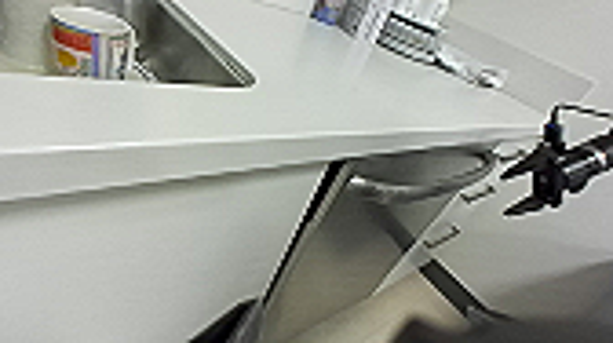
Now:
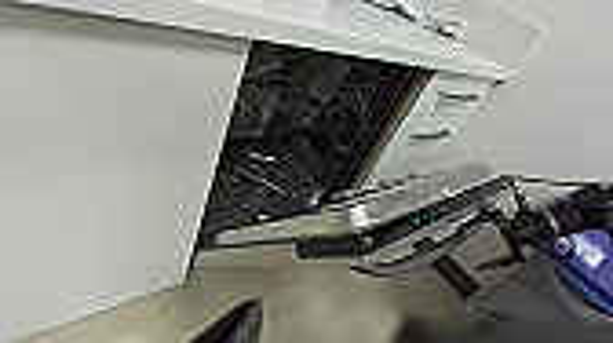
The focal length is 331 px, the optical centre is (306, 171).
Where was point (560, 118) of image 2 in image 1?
hidden
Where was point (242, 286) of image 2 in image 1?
hidden
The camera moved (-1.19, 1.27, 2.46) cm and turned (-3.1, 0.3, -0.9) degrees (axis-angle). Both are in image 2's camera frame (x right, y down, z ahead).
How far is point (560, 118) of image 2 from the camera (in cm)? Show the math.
In image 1: hidden, so can't triangulate
Estimated depth ≈ 119.4 cm
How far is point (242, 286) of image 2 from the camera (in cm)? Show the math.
In image 1: hidden, so can't triangulate
Estimated depth ≈ 121.7 cm
